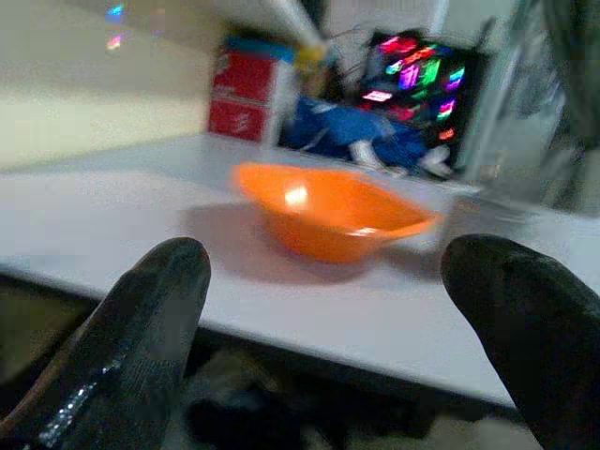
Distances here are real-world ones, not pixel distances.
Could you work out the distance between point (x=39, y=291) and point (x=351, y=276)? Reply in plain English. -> Estimated: 9.2 inches.
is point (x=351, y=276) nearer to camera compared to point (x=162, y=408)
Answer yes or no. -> no
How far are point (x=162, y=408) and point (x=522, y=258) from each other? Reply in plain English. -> Roughly 3.0 inches.
